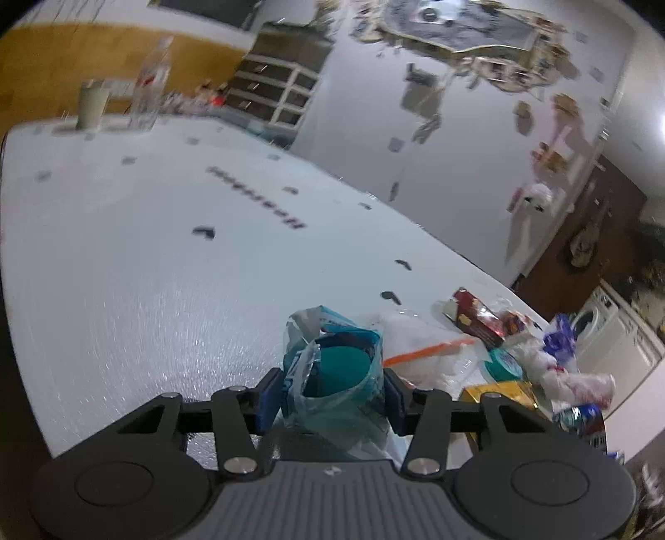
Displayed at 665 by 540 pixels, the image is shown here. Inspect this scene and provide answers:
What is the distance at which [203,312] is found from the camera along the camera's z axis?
0.733 feet

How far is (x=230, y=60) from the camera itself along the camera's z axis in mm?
1223

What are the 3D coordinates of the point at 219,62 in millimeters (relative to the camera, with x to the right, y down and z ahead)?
(-590, -1269, 1186)

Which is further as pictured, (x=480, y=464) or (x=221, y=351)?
(x=221, y=351)

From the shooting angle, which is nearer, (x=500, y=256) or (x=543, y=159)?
(x=543, y=159)

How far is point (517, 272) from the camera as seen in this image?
1024mm

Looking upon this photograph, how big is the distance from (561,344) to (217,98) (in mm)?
1591

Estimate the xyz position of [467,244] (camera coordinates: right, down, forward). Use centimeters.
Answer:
(52.0, -22.7, 109.5)

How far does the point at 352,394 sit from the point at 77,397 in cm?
15.4

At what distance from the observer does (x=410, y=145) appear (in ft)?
3.555

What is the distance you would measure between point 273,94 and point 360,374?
4.369 ft

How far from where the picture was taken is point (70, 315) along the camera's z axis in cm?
16.1

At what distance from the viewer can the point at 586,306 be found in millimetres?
2173

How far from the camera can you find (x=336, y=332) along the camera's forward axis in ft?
0.467

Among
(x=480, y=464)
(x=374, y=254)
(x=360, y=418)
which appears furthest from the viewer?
(x=374, y=254)

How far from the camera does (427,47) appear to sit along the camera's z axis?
0.880 metres

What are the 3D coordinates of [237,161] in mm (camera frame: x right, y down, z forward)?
(-188, -282, 553)

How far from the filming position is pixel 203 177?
1.415 feet

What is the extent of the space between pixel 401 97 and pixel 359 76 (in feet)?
0.742

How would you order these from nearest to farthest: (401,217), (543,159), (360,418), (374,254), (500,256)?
(360,418) < (374,254) < (401,217) < (543,159) < (500,256)

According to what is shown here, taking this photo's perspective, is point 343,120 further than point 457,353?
Yes

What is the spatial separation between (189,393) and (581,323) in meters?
3.053

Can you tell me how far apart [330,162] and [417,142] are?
404 millimetres
